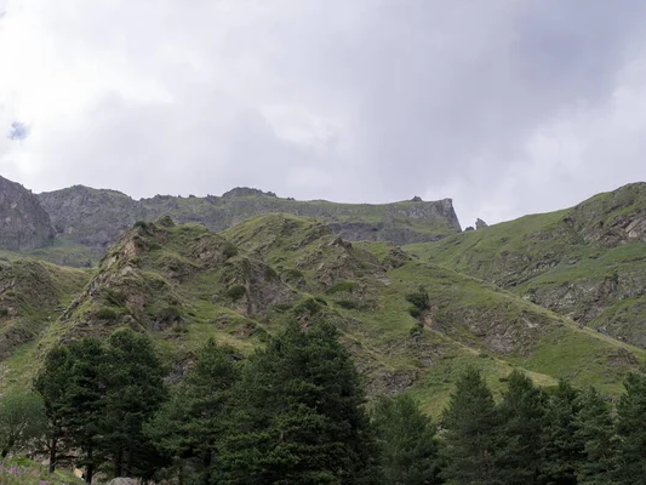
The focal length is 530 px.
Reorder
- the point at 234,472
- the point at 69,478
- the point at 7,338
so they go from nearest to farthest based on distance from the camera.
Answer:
the point at 69,478 < the point at 234,472 < the point at 7,338

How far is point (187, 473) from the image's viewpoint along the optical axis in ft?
138

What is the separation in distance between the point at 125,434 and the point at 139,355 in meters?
7.81

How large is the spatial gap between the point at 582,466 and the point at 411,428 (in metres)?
15.5

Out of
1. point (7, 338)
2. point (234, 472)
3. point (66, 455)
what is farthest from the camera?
point (7, 338)

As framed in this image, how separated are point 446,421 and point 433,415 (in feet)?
73.3

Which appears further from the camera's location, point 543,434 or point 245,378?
point 543,434

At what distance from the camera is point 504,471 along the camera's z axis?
145ft

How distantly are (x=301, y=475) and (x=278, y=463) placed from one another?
5.34 ft

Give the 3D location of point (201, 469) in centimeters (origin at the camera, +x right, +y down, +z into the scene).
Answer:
(-925, 1735, 4000)

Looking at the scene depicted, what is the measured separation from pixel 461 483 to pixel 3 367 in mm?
56698

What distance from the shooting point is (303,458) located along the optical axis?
111ft

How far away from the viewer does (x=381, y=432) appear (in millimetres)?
44627

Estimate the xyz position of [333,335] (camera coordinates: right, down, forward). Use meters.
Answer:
(0.86, 7.44, 42.18)

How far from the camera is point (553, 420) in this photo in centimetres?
5002

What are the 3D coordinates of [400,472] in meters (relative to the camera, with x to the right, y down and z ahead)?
(7.26, 21.57, 49.58)

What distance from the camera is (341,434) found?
37.0m

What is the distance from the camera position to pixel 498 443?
4605cm

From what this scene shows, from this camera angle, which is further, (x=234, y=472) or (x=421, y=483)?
(x=421, y=483)

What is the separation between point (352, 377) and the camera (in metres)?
39.5

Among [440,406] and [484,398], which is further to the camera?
[440,406]

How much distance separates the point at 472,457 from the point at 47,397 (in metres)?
36.4

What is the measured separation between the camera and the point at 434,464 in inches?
1959
